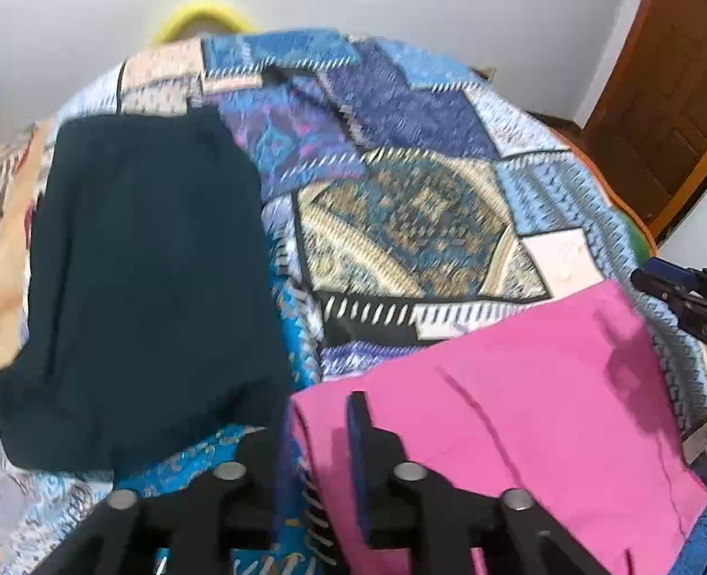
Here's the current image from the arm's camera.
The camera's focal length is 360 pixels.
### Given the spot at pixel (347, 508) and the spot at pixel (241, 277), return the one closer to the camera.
The spot at pixel (347, 508)

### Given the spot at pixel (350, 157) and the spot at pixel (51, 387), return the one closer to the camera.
The spot at pixel (51, 387)

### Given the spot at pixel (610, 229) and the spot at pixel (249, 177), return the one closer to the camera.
The spot at pixel (249, 177)

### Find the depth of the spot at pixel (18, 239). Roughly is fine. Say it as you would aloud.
Twenty-seven centimetres

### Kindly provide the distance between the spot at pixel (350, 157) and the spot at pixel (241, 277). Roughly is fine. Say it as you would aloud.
Nineteen centimetres

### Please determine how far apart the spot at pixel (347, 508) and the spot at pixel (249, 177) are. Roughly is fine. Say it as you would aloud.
Twenty-five centimetres

